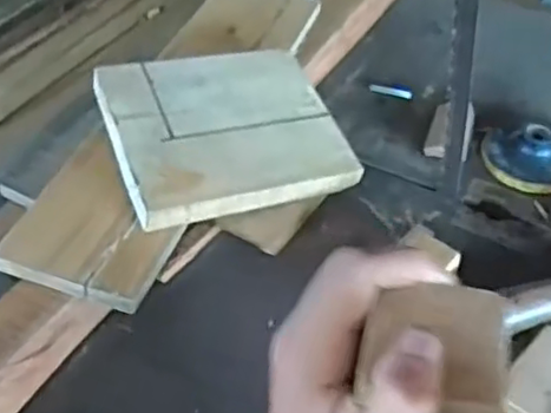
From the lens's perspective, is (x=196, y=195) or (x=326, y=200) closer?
(x=196, y=195)

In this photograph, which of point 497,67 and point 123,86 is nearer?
point 123,86

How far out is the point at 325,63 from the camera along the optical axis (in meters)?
0.743

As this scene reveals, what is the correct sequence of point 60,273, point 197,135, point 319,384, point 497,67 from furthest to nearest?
point 497,67, point 197,135, point 60,273, point 319,384

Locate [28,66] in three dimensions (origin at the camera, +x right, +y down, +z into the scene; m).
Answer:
(-0.479, -0.277, 1.539)

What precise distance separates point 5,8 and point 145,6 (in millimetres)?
308

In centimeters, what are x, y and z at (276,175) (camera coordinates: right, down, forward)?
(0.2, -2.5, 59.2)

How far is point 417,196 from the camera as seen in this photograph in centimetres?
63.0

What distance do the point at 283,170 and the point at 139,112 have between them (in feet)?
0.388

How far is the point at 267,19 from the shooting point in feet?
2.455

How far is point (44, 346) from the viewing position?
21.02 inches

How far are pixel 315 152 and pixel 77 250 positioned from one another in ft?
0.638

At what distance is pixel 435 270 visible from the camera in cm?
25.8

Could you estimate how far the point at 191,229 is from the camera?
1.961 feet

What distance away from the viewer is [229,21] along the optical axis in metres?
0.740

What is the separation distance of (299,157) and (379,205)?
8.1 centimetres

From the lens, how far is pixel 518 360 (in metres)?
0.496

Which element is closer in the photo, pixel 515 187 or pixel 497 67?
pixel 515 187

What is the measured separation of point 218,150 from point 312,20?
23.5 centimetres

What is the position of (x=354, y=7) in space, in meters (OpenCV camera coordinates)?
(0.085, -0.215, 0.799)

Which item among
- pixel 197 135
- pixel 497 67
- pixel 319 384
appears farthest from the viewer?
pixel 497 67

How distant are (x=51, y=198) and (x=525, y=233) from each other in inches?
14.47

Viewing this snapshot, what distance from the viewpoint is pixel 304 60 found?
739 mm
